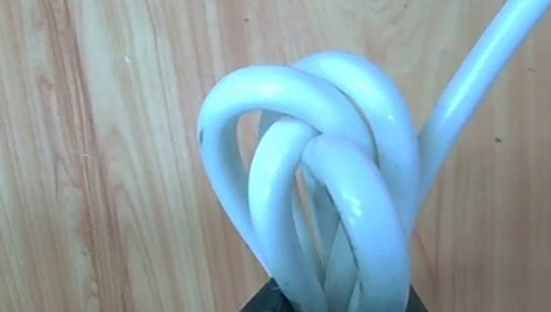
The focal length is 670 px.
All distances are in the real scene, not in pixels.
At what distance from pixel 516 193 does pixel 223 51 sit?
0.110 metres

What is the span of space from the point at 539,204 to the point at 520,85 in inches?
1.61

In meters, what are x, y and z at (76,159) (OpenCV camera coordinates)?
(-0.071, 0.002, 0.252)

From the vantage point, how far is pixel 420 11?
21.1 cm

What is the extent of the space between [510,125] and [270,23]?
85mm

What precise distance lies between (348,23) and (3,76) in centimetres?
12.5

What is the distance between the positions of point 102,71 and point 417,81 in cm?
10.9

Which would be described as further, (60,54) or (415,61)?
(60,54)

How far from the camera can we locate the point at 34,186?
25.9 centimetres

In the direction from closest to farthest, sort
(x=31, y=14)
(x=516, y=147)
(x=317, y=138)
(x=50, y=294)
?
(x=317, y=138), (x=516, y=147), (x=31, y=14), (x=50, y=294)

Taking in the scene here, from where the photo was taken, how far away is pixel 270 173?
10.9 centimetres

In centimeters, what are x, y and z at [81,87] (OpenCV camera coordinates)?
(-6.7, -2.4, 24.6)

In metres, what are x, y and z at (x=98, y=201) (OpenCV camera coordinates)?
(-0.064, 0.017, 0.254)

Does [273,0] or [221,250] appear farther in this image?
[221,250]

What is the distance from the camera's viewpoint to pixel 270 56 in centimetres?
22.6

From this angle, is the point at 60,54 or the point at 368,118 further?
the point at 60,54

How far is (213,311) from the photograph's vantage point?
25.3 centimetres

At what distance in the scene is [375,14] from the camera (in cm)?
21.4

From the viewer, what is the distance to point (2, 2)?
0.245 meters

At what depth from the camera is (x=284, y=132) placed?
10.9 centimetres

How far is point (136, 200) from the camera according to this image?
0.821 feet

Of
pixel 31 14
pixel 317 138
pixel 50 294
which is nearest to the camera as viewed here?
pixel 317 138

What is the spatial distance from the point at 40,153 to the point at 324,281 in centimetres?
16.1
